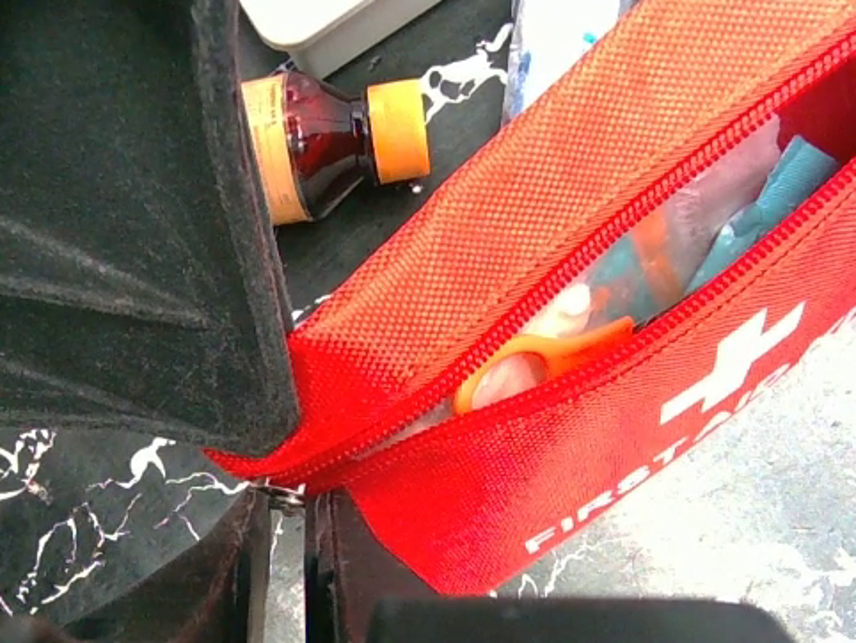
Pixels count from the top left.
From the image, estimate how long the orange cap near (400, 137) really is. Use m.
0.027 meters
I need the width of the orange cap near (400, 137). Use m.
0.016 meters
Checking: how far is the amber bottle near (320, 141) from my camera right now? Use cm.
20.5 centimeters
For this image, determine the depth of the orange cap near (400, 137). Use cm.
20.6 centimeters
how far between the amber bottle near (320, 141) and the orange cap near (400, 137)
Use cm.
2.4 centimeters
